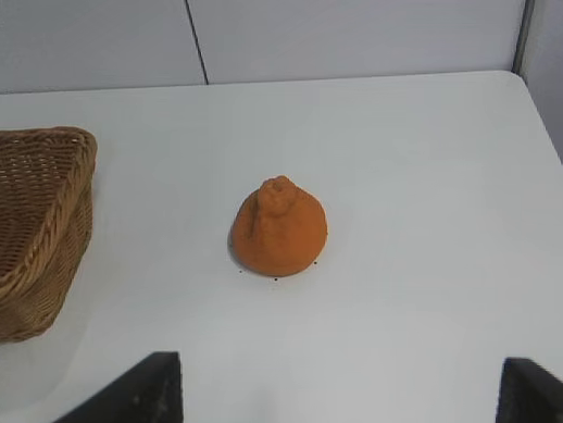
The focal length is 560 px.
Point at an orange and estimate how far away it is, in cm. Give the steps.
Location: (277, 228)
Endpoints: (251, 271), (307, 192)
Size in the image = sqrt((307 - 251)^2 + (271 - 192)^2) = 97 px
Actual size: about 8.3 cm
Distance = focal length * actual size / size in the image = 560 * 8.3 / 97 = 47.9 cm
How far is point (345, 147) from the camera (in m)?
0.604
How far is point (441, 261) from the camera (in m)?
0.479
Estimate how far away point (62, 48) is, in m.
0.667
